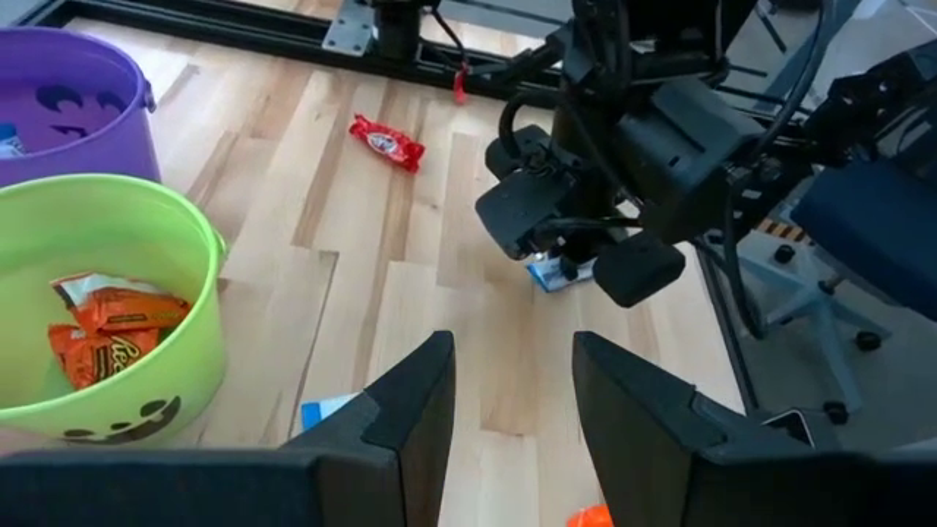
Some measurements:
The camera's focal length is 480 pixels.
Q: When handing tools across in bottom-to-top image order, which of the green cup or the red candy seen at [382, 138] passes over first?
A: the green cup
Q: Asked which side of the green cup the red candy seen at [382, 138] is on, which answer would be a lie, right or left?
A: left
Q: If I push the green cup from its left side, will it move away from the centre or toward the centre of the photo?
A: toward the centre
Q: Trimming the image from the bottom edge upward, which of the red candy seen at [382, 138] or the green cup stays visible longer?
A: the red candy
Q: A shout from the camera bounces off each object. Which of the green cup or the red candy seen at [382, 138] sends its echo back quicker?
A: the green cup
